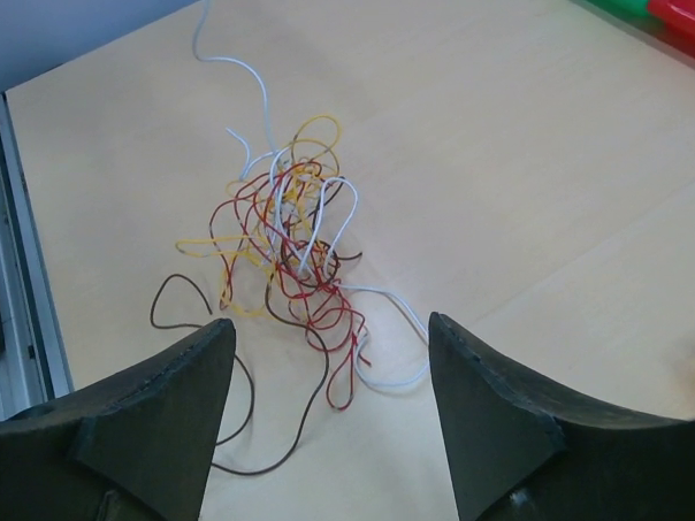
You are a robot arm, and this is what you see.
Question: Which one is closer to the lens, the surface at column 582, row 132 or the surface at column 518, row 275, in this image?
(1) the surface at column 582, row 132 (2) the surface at column 518, row 275
Answer: (2)

Question: Which one is closer to the lens, the surface at column 106, row 275 or the surface at column 317, row 433, in this image?
(1) the surface at column 317, row 433 (2) the surface at column 106, row 275
Answer: (1)

Question: Could you check if the surface at column 244, row 397 is closer to the camera than 20 cm?
(1) No (2) Yes
Answer: (1)

